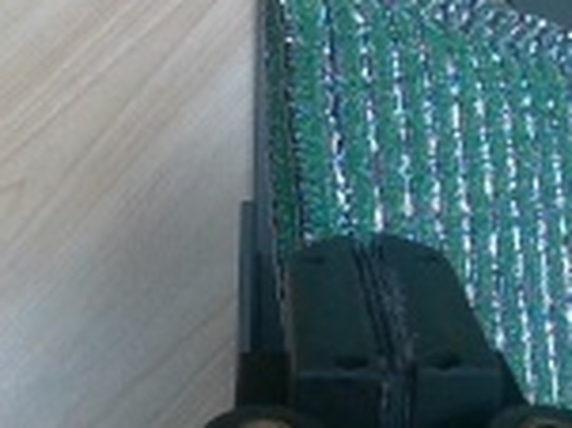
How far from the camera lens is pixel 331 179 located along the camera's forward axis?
0.131 meters

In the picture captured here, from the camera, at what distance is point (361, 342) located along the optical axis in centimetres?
8.5

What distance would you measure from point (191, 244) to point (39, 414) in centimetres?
5.9

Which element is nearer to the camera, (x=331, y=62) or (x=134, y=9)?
(x=331, y=62)

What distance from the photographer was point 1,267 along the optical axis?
21.8 cm

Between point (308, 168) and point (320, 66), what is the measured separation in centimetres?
1.9

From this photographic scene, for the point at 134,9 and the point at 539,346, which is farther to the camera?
the point at 134,9

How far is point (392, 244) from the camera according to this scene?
12.2 cm

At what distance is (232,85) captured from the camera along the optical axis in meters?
0.236

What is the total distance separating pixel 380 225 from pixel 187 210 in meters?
0.100

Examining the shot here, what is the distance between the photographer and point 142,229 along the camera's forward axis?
8.74 inches

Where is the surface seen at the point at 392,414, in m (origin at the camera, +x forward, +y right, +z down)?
(0.082, 0.011, 0.020)

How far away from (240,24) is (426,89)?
10.5 centimetres

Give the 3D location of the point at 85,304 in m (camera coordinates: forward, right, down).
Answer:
(0.215, -0.053, 0.024)

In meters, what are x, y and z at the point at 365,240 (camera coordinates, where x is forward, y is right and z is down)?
(0.126, 0.012, 0.004)

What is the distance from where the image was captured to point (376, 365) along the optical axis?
81mm

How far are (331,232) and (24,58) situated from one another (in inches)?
5.78

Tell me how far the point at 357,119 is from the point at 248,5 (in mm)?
118

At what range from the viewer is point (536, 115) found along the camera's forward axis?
165mm

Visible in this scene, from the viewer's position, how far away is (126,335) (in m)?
0.212
